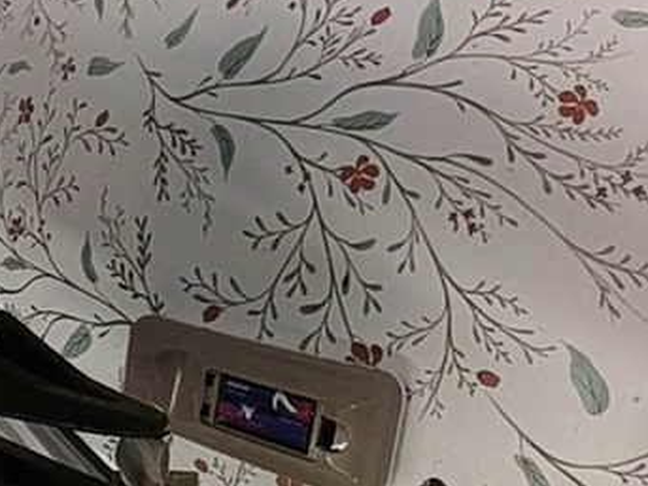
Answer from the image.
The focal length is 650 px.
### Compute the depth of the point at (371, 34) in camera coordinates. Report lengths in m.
Roughly 0.256 metres

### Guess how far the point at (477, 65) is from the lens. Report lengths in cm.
Roughly 23.2 centimetres

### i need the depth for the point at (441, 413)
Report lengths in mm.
Roughly 227 millimetres

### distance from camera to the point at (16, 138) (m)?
Roughly 0.379 metres

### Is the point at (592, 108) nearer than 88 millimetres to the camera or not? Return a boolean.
False

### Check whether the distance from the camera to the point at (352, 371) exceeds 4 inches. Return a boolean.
True

